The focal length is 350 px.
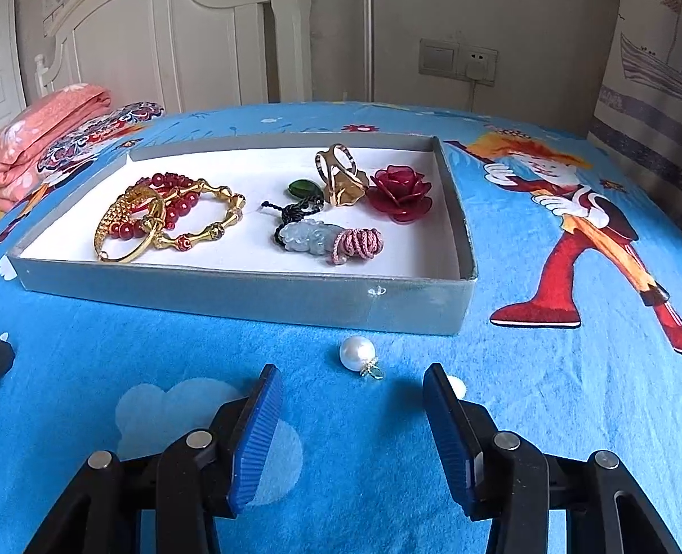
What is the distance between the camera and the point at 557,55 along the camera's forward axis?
52.7cm

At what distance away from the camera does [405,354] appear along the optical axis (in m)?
0.138

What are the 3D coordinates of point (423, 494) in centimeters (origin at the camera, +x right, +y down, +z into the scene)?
(2.6, 7.0, 9.4)

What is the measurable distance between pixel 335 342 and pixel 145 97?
3.919 feet

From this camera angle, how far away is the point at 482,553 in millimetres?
76

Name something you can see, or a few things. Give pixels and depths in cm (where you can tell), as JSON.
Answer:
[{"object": "jade pendant", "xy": [308, 236], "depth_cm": 18.1}, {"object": "grey tray", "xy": [249, 292], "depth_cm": 13.9}, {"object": "gold ring", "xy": [342, 179]}, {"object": "blue cartoon cloth", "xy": [575, 312], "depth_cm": 15.0}]

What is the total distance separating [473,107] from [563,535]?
0.808 meters

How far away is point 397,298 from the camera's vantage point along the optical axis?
0.426 feet

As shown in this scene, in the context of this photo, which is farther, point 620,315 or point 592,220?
point 592,220

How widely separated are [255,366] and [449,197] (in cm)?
13.9

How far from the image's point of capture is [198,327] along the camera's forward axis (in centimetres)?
15.3

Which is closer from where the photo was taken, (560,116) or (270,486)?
(270,486)

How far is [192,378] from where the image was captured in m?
0.131

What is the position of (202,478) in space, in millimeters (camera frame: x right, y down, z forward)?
(-31, 44, 63)

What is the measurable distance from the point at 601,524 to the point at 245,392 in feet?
0.406

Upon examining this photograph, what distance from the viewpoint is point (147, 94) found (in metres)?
0.909

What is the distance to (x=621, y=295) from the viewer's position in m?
0.157
